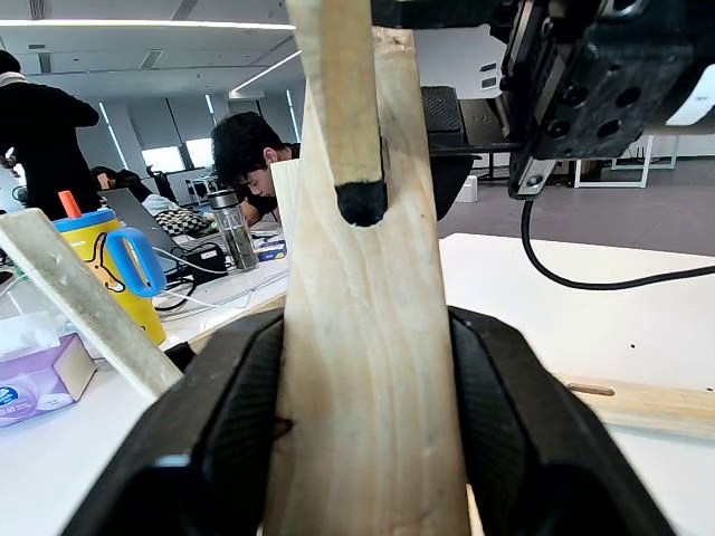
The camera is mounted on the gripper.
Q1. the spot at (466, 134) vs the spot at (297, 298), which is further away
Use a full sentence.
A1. For the spot at (466, 134) versus the spot at (297, 298), the deeper object is the spot at (466, 134).

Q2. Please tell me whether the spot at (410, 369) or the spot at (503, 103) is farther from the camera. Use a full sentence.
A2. Between the spot at (503, 103) and the spot at (410, 369), the one that lies farther from the camera is the spot at (503, 103).

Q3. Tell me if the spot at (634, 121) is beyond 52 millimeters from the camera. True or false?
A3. true

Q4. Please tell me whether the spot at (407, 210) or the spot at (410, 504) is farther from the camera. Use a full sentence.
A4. Looking at the spot at (407, 210) and the spot at (410, 504), the one further back is the spot at (407, 210).

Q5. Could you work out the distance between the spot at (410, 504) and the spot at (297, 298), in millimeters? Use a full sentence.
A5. Measured point to point, the spot at (410, 504) and the spot at (297, 298) are 50 millimeters apart.

